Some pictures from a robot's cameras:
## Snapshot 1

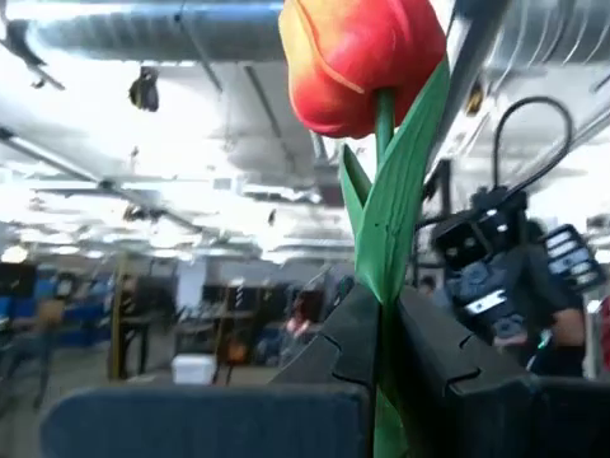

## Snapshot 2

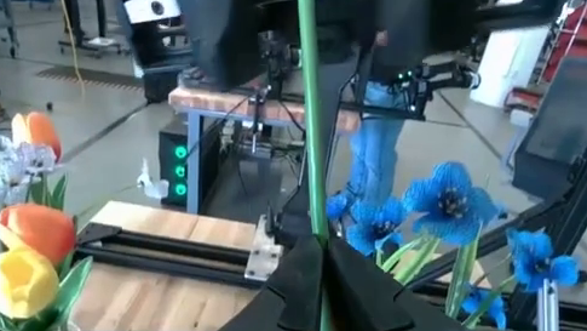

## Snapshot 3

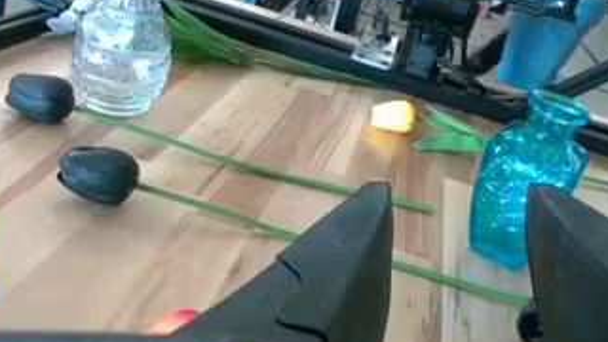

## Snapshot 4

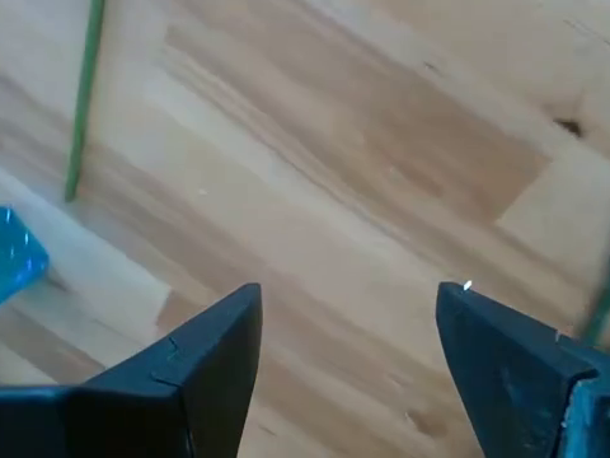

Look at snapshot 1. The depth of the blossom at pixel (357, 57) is 0.10 m.
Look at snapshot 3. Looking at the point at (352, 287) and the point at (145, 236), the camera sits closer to the point at (352, 287).
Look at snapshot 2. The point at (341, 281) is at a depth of 0.08 m.
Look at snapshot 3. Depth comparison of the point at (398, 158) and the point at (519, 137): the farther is the point at (398, 158).
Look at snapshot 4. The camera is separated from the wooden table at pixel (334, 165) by 0.19 m.
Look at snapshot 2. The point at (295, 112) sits 1.64 m from the camera.
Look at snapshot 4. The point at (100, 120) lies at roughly 0.21 m from the camera.
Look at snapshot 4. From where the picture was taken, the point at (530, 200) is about 0.17 m away.
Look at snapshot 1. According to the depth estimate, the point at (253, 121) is 3.89 m from the camera.
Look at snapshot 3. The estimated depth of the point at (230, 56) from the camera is 0.70 m.
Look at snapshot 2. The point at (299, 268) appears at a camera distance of 0.08 m.
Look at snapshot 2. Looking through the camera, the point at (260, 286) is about 0.63 m away.
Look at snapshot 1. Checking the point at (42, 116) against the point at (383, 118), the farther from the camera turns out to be the point at (42, 116).
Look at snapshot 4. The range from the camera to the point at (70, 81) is 0.21 m.
